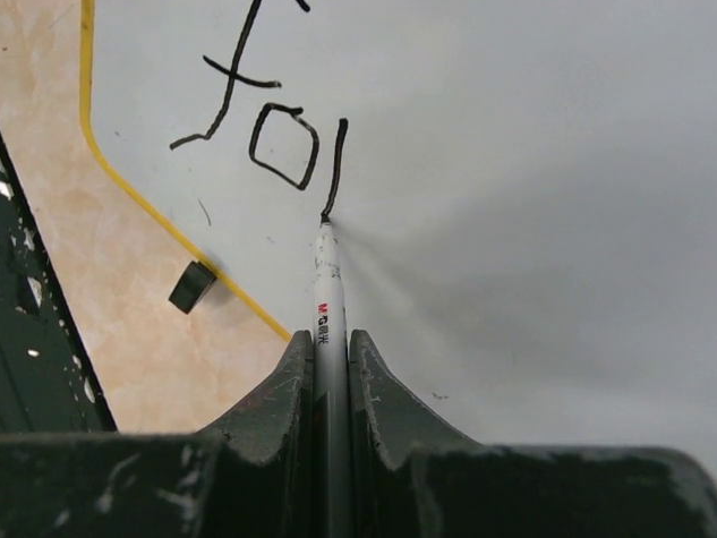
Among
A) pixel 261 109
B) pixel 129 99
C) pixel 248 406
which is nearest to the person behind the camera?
pixel 248 406

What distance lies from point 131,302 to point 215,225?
92mm

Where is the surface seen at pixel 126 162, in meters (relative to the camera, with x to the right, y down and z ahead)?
(-0.111, -0.051, 0.232)

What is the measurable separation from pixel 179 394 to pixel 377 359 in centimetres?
20.0

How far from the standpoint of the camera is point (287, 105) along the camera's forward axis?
166 millimetres

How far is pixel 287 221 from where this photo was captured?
0.650 feet

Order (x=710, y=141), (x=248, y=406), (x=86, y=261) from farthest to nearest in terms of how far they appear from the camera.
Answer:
(x=86, y=261) → (x=710, y=141) → (x=248, y=406)

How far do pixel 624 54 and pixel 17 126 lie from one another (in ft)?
1.016

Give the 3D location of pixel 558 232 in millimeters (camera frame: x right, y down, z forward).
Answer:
(57, -10, 141)

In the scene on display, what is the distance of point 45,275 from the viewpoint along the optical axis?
0.910 ft

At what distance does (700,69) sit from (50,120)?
12.12 inches

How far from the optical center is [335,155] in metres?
0.167

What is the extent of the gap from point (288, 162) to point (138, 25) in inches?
3.01

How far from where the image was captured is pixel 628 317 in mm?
144

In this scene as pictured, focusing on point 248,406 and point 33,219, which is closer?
point 248,406

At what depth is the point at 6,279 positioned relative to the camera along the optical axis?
0.909 ft

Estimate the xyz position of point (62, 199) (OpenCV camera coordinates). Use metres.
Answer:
(-0.171, -0.040, 0.278)

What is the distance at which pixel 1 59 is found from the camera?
27.9cm

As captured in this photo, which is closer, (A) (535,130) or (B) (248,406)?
(B) (248,406)

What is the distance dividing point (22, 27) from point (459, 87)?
0.919 feet

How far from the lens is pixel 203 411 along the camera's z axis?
0.276 m

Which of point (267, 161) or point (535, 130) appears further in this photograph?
point (267, 161)

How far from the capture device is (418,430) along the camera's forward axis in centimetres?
7.6
